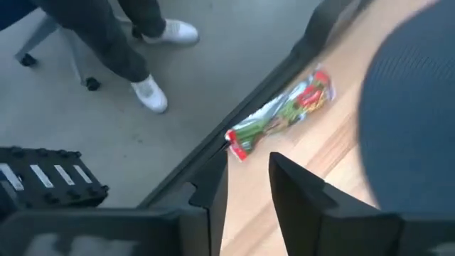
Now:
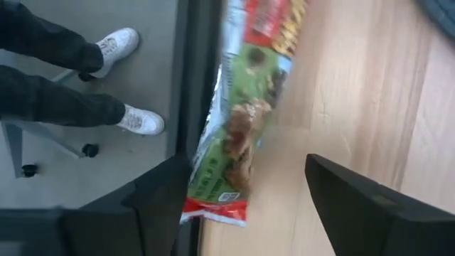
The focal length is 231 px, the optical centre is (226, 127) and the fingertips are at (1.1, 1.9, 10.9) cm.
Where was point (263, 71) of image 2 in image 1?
[295, 111]
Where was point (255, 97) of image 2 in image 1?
[286, 117]
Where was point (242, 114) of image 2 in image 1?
[279, 119]
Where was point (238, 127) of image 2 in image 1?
[275, 122]
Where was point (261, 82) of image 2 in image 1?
[292, 114]
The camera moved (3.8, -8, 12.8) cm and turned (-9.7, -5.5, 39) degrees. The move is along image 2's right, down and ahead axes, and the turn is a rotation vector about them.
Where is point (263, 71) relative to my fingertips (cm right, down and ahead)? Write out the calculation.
Same point in image 1: (295, 111)
Lens distortion: small
Corrected for the turn = (295, 111) rotated by (9.7, 5.5, -39) degrees = (281, 22)
Shift in y = 22 - 71 = -49 px
Pixels from centre = 22 - 127 = -105 px
Depth = (focal length · move down - pixels from centre · move ahead) / shift = (231 · (-8) - (-105) · 12.8) / (-49) = (-1848 - (-1344)) / (-49) = -504 / (-49) = 10.3 cm
Right of the camera = (x - centre x) · depth / focal length = (263 - 226) · 10.3 / 231 = 1.6 cm
Down from the camera = (y - centre y) · depth / focal length = (71 - 127) · 10.3 / 231 = -2.5 cm
From the fingertips = (right, down, depth) - fingertips = (1.6, -2.5, 10.3) - (1.1, 1.9, 10.9) = (0.5, -4.4, -0.6) cm
If I closed now, would that point be between the fingertips? no
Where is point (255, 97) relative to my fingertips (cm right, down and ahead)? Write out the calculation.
Same point in image 1: (286, 117)
Lens distortion: small
Corrected for the turn = (286, 117) rotated by (9.7, 5.5, -39) degrees = (277, 33)
Shift in y = 33 - 97 = -64 px
Pixels from centre = 33 - 127 = -94 px
Depth = (focal length · move down - pixels from centre · move ahead) / shift = (231 · (-8) - (-94) · 12.8) / (-64) = (-1848 - (-1203.2)) / (-64) = -644.8 / (-64) = 10.1 cm
Right of the camera = (x - centre x) · depth / focal length = (255 - 226) · 10.1 / 231 = 1.3 cm
Down from the camera = (y - centre y) · depth / focal length = (97 - 127) · 10.1 / 231 = -1.3 cm
From the fingertips = (right, down, depth) - fingertips = (1.3, -1.3, 10.1) - (1.1, 1.9, 10.9) = (0.2, -3.2, -0.8) cm
If I closed now, would that point be between the fingertips? no
